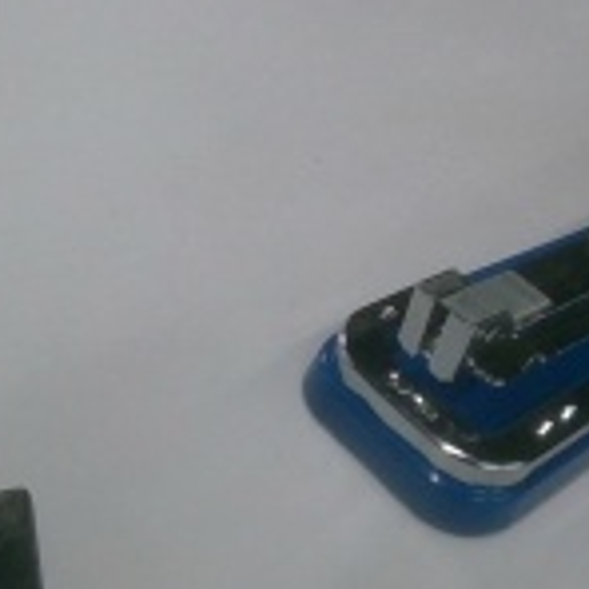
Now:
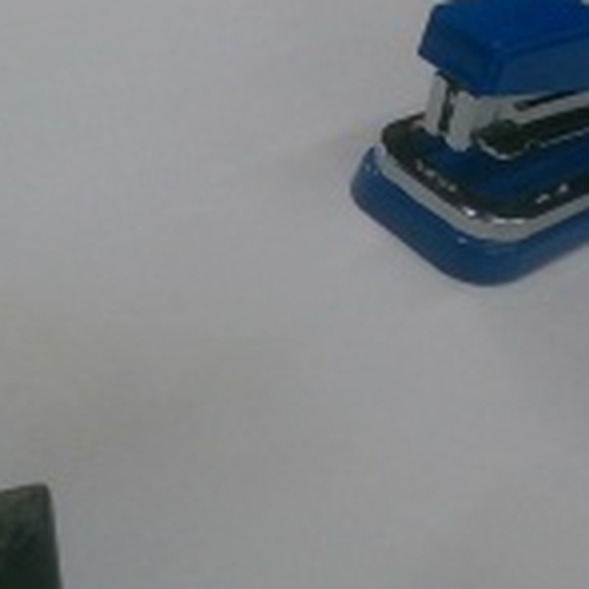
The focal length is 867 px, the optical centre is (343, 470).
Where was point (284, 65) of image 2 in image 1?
[227, 201]
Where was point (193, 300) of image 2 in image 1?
[96, 569]
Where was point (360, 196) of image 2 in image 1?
[314, 402]
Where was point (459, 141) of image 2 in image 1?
[445, 365]
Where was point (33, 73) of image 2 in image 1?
out of view
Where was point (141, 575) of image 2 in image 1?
out of view
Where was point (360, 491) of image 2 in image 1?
out of view
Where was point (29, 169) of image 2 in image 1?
out of view
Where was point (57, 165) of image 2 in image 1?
out of view
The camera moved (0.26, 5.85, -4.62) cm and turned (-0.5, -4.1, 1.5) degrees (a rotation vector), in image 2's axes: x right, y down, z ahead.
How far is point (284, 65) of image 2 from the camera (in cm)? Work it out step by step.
Same point in image 1: (227, 201)
Lens distortion: small
Without the rotation = (227, 201) rotated by (0.5, 4.1, -1.5) degrees = (282, 197)
Shift in y = 197 - 65 = 132 px
Pixels from centre = 197 - 470 = -273 px
Depth = (focal length * move down - pixels from centre * move ahead) / shift = (867 * 5.85 - (-273) * (-4.62)) / 132 = (5071.95 - 1261.26) / 132 = 3810.69 / 132 = 28.9 cm
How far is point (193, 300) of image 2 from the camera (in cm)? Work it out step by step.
Same point in image 1: (96, 569)
Lens distortion: small
Without the rotation = (96, 569) rotated by (0.5, 4.1, -1.5) degrees = (165, 565)
Shift in y = 565 - 300 = 265 px
Pixels from centre = 565 - 470 = 95 px
Depth = (focal length * move down - pixels from centre * move ahead) / shift = (867 * 5.85 - 95 * (-4.62)) / 265 = (5071.95 - (-438.9)) / 265 = 5510.85 / 265 = 20.8 cm
